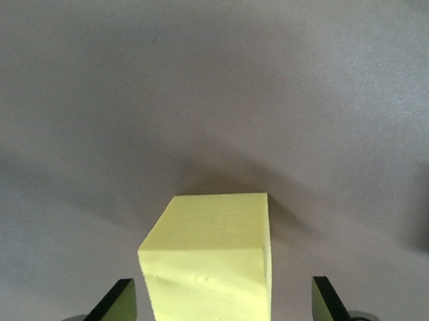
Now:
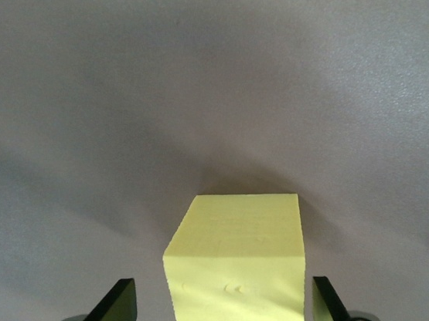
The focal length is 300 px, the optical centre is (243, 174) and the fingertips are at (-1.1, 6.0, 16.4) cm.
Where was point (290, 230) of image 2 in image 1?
[254, 225]
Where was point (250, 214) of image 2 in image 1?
[220, 211]
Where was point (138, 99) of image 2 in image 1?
[129, 103]
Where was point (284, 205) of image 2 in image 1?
[252, 204]
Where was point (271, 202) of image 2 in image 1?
[243, 200]
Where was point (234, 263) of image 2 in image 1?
[201, 255]
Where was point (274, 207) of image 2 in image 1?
[244, 205]
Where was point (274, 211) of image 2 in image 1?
[243, 208]
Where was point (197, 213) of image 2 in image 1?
[173, 212]
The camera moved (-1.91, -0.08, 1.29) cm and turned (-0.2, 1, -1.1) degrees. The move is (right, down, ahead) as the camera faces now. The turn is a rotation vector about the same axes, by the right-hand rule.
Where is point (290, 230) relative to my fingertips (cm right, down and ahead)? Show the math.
Same point in image 1: (254, 225)
Lens distortion: small
With the camera's turn undone = (254, 225) rotated by (0.2, -1, 1.1) degrees = (248, 224)
Shift in x = 248 - 290 = -42 px
Pixels from centre = 248 - 243 = 5 px
Depth = (focal length · move right - pixels from centre · move ahead) / shift = (300 · (-1.91) - 5 · 1.29) / (-42) = (-573 - 6.45) / (-42) = -579.45 / (-42) = 13.8 cm
Right of the camera = (x - centre x) · depth / focal length = (290 - 243) · 13.8 / 300 = 2.2 cm
Down from the camera = (y - centre y) · depth / focal length = (230 - 174) · 13.8 / 300 = 2.6 cm
From the fingertips = (right, down, depth) - fingertips = (2.2, 2.6, 13.8) - (-1.1, 6.0, 16.4) = (3.3, -3.4, -2.6) cm
Would the fingertips close on that exact spot? no
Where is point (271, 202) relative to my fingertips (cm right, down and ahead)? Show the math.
Same point in image 1: (243, 200)
Lens distortion: small
With the camera's turn undone = (243, 200) rotated by (0.2, -1, 1.1) degrees = (237, 199)
Shift in x = 237 - 271 = -34 px
Pixels from centre = 237 - 243 = -6 px
Depth = (focal length · move right - pixels from centre · move ahead) / shift = (300 · (-1.91) - (-6) · 1.29) / (-34) = (-573 - (-7.74)) / (-34) = -565.26 / (-34) = 16.6 cm
Right of the camera = (x - centre x) · depth / focal length = (271 - 243) · 16.6 / 300 = 1.5 cm
Down from the camera = (y - centre y) · depth / focal length = (202 - 174) · 16.6 / 300 = 1.5 cm
From the fingertips = (right, down, depth) - fingertips = (1.5, 1.5, 16.6) - (-1.1, 6.0, 16.4) = (2.6, -4.5, 0.2) cm
Would the fingertips close on that exact spot? no
